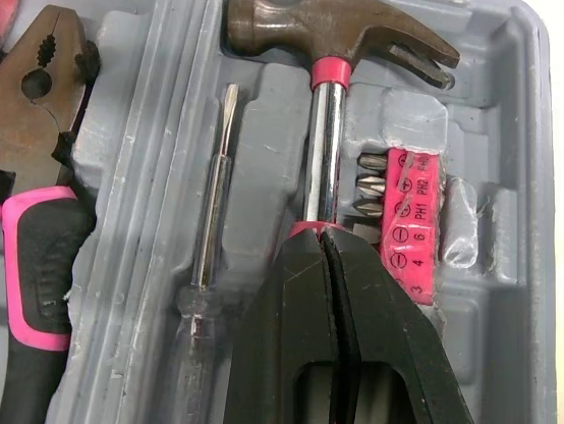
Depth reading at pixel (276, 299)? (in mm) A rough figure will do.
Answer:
Pixel (276, 299) is at a depth of 68 mm.
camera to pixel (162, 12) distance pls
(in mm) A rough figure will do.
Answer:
Relative to the camera, pixel (162, 12) sits at a depth of 124 mm.
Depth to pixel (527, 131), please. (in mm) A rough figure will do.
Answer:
Along the camera's viewing axis, pixel (527, 131) is 132 mm out.
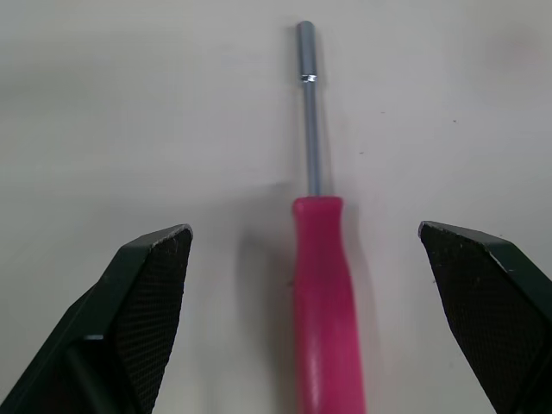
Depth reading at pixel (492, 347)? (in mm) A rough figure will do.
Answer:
Pixel (492, 347) is at a depth of 69 mm.
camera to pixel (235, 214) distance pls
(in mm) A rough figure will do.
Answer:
Relative to the camera, pixel (235, 214) sits at a depth of 130 mm.
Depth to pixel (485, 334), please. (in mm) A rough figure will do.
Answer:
Along the camera's viewing axis, pixel (485, 334) is 71 mm out.
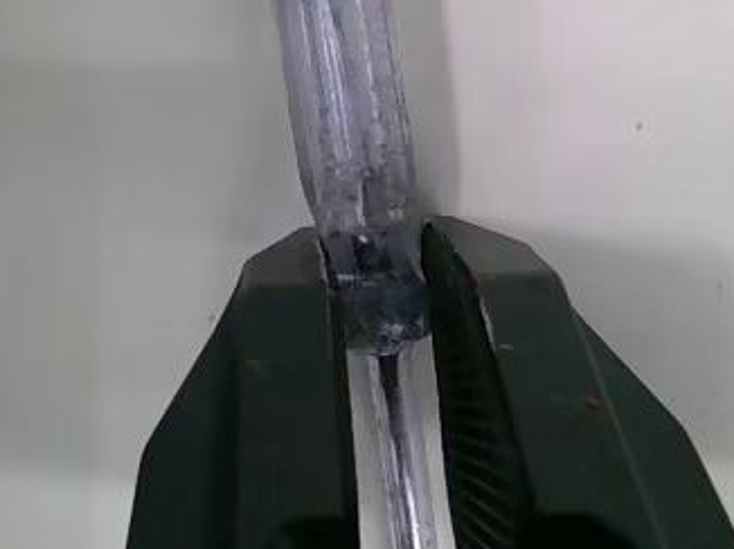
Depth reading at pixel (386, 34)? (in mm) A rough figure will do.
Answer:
Pixel (386, 34) is at a depth of 92 mm.
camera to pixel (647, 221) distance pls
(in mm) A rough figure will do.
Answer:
Relative to the camera, pixel (647, 221) sits at a depth of 102 mm.
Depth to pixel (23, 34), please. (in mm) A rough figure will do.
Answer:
Along the camera's viewing axis, pixel (23, 34) is 103 mm out.
